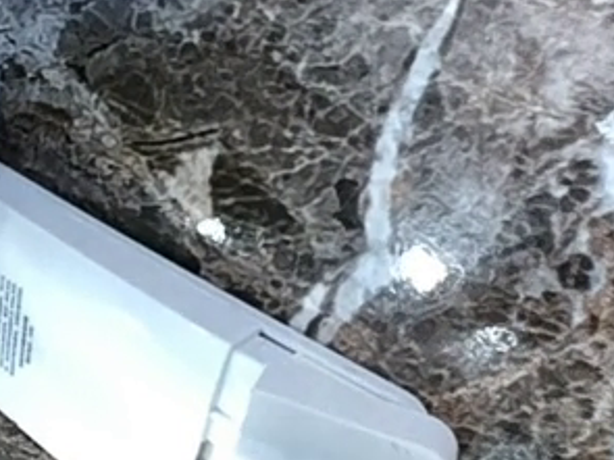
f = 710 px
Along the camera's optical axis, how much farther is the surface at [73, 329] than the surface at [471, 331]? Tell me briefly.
The surface at [73, 329] is 0.021 m farther back.
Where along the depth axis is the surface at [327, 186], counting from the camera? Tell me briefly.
Roughly 0.123 m from the viewpoint.
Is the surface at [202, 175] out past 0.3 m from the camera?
No.
